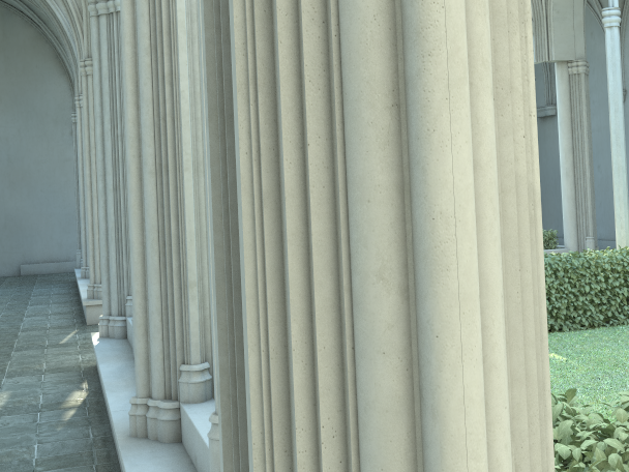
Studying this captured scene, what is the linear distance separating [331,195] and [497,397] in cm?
53

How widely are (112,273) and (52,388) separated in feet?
4.47

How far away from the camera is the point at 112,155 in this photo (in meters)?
10.00

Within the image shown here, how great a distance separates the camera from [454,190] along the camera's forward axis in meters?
1.74

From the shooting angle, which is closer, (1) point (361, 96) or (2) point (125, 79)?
(1) point (361, 96)

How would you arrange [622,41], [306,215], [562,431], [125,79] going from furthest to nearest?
[622,41]
[125,79]
[562,431]
[306,215]

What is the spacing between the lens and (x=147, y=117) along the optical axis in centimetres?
555

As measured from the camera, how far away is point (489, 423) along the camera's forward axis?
186cm

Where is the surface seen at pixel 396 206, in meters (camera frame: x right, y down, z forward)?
(0.16, -0.06, 1.80)

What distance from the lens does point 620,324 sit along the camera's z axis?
10575mm

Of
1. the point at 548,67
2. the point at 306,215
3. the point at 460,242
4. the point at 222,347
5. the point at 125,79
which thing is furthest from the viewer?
the point at 548,67

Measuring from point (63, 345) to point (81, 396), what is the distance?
3.61 metres

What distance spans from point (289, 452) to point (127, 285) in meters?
8.25

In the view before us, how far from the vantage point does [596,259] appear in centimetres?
1071

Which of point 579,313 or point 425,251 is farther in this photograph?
point 579,313

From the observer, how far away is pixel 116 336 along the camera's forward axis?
9.97 metres

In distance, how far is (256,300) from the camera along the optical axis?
6.36 feet

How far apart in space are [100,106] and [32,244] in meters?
17.4

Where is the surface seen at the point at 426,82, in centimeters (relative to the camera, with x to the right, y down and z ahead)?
(21, -29, 173)

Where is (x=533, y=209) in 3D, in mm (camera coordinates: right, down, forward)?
(502, -60, 2074)

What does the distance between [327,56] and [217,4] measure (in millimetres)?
557

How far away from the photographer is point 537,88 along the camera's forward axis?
25.8 meters

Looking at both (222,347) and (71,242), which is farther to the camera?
(71,242)
